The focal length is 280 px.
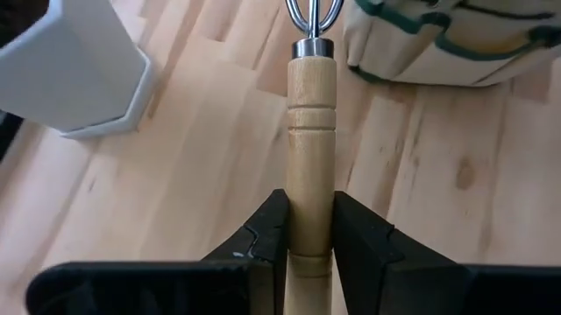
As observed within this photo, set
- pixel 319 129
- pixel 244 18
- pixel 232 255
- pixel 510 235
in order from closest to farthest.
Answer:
1. pixel 232 255
2. pixel 319 129
3. pixel 510 235
4. pixel 244 18

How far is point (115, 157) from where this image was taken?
303 mm

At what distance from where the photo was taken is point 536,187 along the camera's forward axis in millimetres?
282

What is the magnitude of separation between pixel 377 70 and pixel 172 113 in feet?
0.726

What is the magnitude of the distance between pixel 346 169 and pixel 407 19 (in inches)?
5.68

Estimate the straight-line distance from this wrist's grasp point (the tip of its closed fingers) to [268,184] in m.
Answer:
0.184

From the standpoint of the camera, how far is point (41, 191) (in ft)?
0.976

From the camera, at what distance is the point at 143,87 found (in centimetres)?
29.7

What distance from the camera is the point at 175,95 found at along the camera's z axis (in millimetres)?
318

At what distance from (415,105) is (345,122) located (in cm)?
7.8

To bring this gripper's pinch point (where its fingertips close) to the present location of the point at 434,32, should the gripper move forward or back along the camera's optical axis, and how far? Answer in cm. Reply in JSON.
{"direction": "forward", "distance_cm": 10.2}

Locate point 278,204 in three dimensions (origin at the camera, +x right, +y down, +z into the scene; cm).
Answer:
(-0.1, 1.4, 9.2)

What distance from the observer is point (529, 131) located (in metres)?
0.295

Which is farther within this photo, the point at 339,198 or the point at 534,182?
the point at 534,182

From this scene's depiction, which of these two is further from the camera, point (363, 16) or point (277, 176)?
point (277, 176)

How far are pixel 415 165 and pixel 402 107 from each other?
0.065m

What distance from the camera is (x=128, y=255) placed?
280mm

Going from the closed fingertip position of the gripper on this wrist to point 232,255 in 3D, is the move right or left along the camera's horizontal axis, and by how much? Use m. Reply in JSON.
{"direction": "left", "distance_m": 0.021}

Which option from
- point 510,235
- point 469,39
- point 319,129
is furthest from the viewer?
point 510,235

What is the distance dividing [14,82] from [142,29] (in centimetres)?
18.0

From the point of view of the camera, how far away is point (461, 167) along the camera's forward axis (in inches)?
11.38

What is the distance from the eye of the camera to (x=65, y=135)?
0.942 ft

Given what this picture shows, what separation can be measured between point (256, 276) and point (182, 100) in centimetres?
30.7

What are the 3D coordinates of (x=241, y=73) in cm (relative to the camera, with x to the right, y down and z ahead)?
(-4.6, -9.8, 32.2)

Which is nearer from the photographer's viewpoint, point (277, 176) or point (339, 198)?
point (339, 198)

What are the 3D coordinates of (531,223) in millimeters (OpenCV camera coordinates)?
(244, 63, 274)

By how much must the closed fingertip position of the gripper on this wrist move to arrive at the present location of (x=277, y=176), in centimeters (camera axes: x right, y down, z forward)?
(-1.5, -0.2, 18.4)
